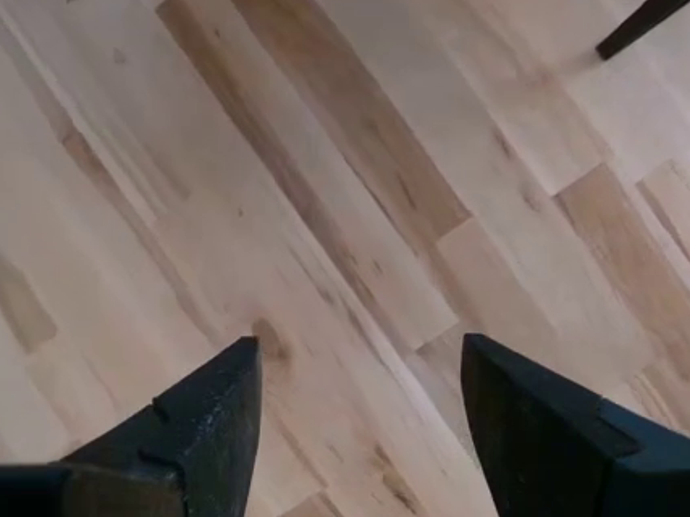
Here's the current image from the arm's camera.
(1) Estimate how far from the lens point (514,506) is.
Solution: Roughly 8.4 centimeters.
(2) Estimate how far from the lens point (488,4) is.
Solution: Roughly 32.7 centimeters.
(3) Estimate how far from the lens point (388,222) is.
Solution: Roughly 33.5 centimeters.
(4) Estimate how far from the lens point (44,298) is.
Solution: Roughly 35.0 centimeters.
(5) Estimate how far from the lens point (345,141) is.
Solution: Roughly 33.5 centimeters.
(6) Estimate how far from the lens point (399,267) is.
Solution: Roughly 33.6 centimeters.
